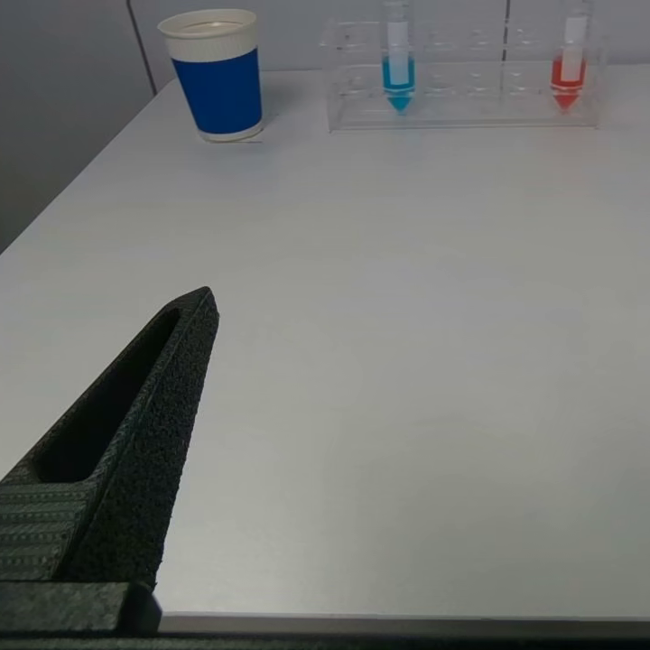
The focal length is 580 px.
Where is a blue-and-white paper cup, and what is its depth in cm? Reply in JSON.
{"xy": [211, 34], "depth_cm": 44.7}
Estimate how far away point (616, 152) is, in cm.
47.2
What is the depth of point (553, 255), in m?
0.363
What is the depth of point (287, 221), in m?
0.406
